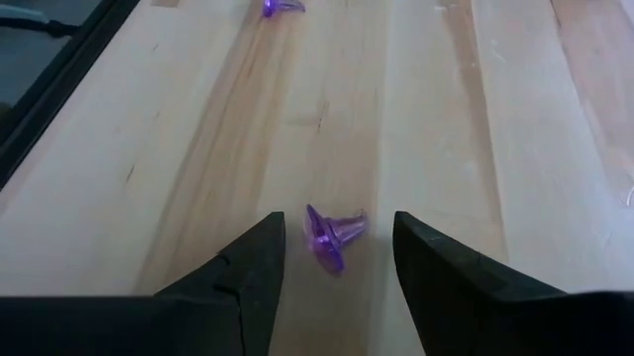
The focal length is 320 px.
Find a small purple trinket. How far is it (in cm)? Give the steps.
Location: (331, 232)
Edge pixels: (329, 272), (336, 218)
Size in pixels = √((336 - 329)² + (272 - 218)²) = 54 px
Actual size ≈ 1.9 cm
Distance from the camera = focal length · actual size / size in pixels = 320 · 1.9 / 54 = 11.3 cm
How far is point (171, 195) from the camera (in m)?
0.120
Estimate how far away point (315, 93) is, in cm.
14.6
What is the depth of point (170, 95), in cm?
14.5
